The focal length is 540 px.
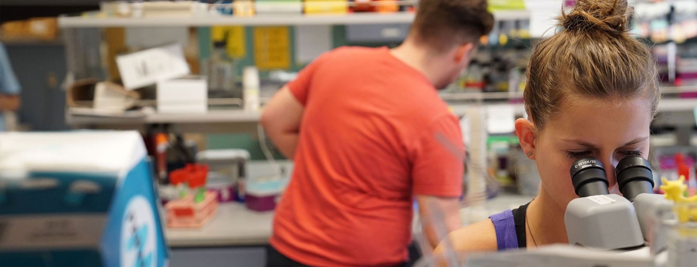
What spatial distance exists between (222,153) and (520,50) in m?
1.65

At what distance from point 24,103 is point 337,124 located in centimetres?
453

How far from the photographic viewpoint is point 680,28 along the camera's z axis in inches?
98.3

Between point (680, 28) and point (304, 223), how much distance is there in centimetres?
202

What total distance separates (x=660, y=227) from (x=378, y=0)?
7.15ft

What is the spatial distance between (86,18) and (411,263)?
5.64 ft

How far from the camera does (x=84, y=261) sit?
0.55m

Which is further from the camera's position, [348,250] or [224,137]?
[224,137]

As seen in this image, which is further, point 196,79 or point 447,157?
point 196,79

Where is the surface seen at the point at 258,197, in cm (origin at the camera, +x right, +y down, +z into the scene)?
(-39, 28, 233)

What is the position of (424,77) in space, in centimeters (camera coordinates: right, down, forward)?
(22, -16, 155)

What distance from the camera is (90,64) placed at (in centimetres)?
264

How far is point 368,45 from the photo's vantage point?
366cm

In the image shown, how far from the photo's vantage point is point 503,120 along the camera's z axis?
7.75 feet

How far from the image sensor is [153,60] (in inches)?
98.2

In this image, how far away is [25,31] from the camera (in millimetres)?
4492

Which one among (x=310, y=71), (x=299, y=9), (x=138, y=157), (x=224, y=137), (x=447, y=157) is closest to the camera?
(x=138, y=157)

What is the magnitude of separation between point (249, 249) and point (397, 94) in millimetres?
989

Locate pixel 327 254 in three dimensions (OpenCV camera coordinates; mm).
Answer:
(-61, 347, 1562)

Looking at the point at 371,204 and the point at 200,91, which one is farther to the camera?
the point at 200,91

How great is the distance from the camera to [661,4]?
247 centimetres

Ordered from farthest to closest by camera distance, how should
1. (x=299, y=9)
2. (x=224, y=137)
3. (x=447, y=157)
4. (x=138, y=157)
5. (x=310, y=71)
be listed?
(x=224, y=137), (x=299, y=9), (x=310, y=71), (x=447, y=157), (x=138, y=157)

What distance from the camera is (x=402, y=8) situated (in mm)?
2510
